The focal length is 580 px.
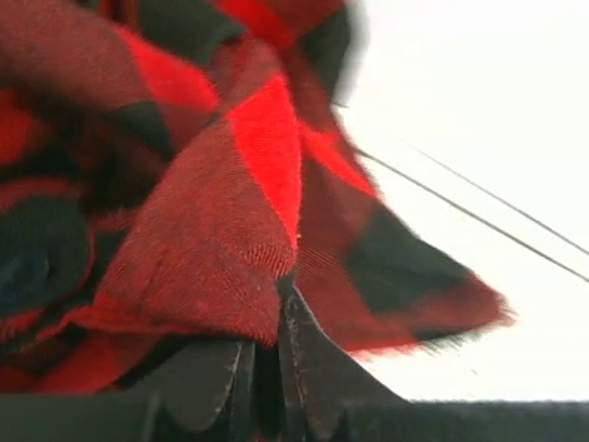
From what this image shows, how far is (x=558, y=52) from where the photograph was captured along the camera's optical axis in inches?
11.02

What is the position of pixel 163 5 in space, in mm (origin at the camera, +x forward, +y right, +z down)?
(190, -43, -71)

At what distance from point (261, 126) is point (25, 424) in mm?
96

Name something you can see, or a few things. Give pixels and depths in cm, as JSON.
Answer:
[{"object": "plaid cloth", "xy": [107, 160], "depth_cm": 13.8}]

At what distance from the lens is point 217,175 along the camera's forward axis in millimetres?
113

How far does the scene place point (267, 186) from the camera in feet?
0.384

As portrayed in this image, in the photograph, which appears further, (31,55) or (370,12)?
(370,12)

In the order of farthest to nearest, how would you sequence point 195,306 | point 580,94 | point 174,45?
point 580,94 > point 174,45 > point 195,306

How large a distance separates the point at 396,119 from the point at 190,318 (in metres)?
0.311

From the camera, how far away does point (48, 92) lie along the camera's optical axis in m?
0.128

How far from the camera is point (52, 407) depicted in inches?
1.30

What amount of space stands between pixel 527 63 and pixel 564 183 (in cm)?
15.1

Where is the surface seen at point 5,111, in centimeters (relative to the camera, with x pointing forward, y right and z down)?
(13.2, -6.7, -2.5)

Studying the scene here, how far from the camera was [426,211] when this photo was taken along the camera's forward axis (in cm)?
40.3

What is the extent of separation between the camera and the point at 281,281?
0.111m

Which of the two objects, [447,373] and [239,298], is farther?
[447,373]

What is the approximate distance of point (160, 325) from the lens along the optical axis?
4.00 inches
